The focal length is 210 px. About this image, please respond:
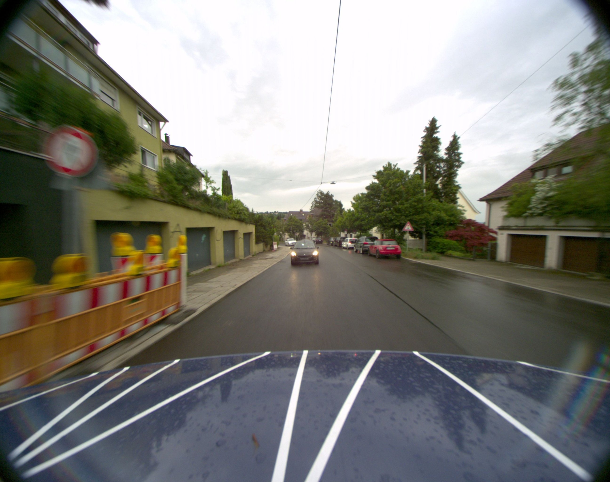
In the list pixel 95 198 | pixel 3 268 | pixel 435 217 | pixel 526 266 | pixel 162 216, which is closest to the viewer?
pixel 95 198

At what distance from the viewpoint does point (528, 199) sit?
12353 mm

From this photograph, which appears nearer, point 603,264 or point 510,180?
point 603,264

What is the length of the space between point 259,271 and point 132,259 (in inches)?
209

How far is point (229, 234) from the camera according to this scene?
575 inches

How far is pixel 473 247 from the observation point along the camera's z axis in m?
18.2

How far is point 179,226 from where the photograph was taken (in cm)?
871

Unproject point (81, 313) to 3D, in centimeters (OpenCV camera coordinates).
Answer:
(-263, 81, 250)

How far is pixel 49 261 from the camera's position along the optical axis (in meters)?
4.06

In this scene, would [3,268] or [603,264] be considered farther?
[603,264]

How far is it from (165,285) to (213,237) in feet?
27.7

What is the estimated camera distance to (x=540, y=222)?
12246 mm

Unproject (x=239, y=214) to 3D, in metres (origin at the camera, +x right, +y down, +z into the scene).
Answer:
(-4.87, -2.12, 15.66)

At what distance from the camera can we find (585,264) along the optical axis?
10.4 metres

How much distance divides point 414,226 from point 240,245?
46.9ft

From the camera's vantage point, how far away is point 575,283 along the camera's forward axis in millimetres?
7834

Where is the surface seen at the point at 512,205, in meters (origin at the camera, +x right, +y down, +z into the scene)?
(13.65, -2.50, 14.17)

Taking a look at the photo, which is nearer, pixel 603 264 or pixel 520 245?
pixel 603 264

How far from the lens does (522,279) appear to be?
8279 millimetres

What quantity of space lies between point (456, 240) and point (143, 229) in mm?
23899

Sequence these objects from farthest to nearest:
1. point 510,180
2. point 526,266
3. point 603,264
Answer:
1. point 510,180
2. point 526,266
3. point 603,264

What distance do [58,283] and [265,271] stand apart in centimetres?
888

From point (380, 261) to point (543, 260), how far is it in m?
8.86
